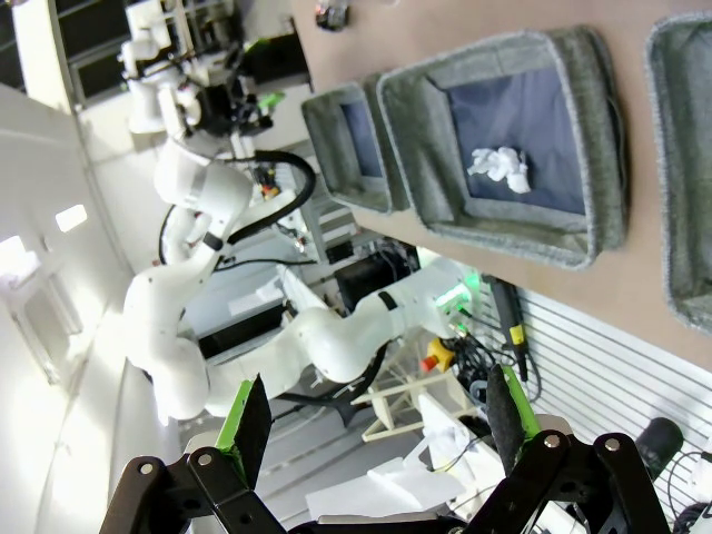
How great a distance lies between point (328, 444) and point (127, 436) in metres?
1.94

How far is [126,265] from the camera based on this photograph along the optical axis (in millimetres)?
5644

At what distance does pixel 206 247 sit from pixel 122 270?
18.331ft

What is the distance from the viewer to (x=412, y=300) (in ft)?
2.94

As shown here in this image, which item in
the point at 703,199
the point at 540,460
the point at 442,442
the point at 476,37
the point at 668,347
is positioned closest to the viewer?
the point at 540,460

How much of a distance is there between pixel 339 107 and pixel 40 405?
2.52 metres

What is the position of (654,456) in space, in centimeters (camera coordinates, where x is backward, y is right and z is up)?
(-46.1, 46.0, -27.6)

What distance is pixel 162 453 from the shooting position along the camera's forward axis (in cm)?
357.7

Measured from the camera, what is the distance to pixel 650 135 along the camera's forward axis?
27.4cm

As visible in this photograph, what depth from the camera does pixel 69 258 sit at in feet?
11.29

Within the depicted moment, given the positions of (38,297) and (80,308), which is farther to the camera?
(80,308)

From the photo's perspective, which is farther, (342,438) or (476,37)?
(342,438)

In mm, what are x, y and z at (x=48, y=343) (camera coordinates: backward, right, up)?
(-2373, -2262, -485)

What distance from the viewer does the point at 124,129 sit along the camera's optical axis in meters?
5.29

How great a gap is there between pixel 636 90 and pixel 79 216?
5.43 meters

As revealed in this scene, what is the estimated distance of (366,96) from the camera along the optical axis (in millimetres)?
556

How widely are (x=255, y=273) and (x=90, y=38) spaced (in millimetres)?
5021

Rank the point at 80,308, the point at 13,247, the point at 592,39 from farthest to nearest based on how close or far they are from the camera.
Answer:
the point at 80,308, the point at 13,247, the point at 592,39

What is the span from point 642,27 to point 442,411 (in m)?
1.06

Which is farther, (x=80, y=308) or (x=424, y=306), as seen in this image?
(x=80, y=308)

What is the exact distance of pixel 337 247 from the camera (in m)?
2.21

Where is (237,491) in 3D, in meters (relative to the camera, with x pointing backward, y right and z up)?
(-0.090, -0.030, -0.054)

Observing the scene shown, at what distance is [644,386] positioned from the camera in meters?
0.53
